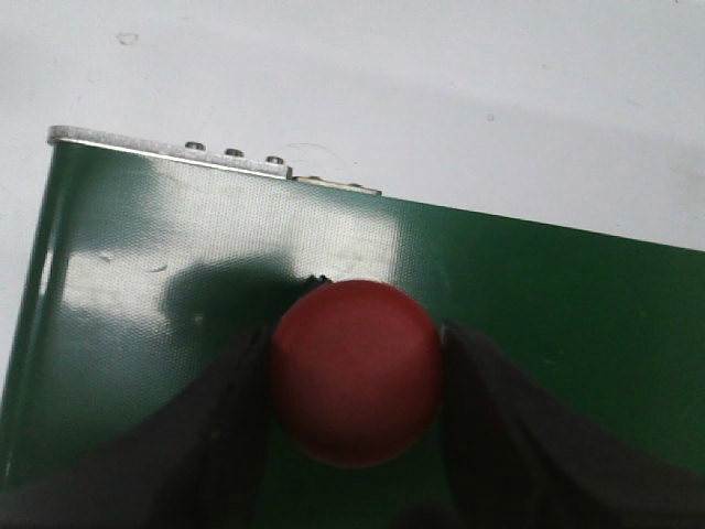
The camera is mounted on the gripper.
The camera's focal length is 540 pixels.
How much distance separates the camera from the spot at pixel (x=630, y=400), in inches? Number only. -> 8.0
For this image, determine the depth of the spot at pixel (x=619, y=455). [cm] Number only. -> 7.2
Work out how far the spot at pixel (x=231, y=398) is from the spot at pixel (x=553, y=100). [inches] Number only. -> 10.2
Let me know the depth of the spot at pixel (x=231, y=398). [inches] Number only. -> 3.5
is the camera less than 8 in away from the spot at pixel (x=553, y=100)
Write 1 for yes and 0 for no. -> 0
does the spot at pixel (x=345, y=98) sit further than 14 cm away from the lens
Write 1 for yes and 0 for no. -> 1
